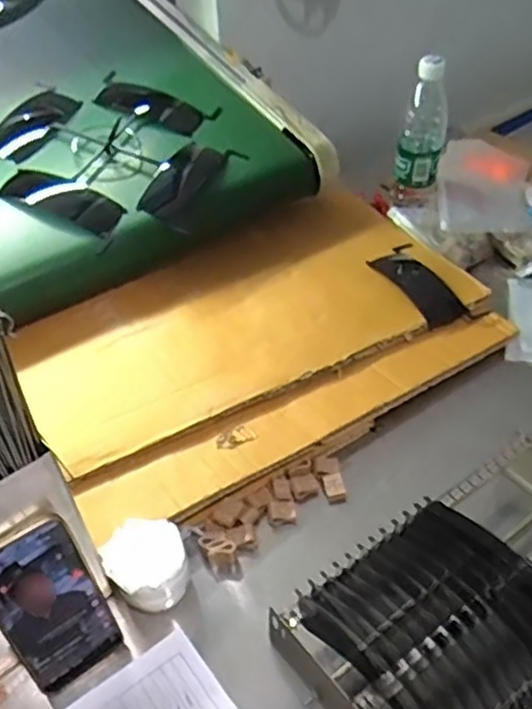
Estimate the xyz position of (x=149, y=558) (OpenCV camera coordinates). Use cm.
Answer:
(-10.0, 17.5, 56.2)

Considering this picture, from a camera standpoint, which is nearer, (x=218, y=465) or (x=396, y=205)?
(x=218, y=465)

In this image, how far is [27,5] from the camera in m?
1.177

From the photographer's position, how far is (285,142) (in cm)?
98.5

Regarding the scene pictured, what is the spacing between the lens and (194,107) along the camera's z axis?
1.038 metres

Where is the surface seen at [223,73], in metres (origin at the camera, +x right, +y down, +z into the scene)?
(-0.063, -0.420, 1.058)

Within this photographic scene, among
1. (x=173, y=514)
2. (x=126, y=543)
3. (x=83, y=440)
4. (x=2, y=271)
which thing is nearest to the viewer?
(x=126, y=543)

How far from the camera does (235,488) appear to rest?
0.654 metres

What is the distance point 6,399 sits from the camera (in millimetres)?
417

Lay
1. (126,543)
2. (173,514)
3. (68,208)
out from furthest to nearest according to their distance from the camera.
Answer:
(68,208) → (173,514) → (126,543)

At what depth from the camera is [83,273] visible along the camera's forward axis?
80.4cm

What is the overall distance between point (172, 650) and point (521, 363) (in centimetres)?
52.7

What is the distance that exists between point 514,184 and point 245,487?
0.666 m

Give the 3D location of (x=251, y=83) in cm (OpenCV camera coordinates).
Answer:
(-2.2, -39.9, 103.8)

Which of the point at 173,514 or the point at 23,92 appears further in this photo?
the point at 23,92

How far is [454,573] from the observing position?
570 millimetres

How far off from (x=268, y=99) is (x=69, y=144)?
0.969ft

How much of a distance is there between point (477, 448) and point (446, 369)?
99 mm

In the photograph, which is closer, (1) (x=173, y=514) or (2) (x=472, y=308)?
(1) (x=173, y=514)

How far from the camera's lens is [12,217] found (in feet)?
2.725

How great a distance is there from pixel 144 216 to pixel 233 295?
144mm

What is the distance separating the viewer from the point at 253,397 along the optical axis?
0.729 m

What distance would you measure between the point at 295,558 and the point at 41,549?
0.254 meters
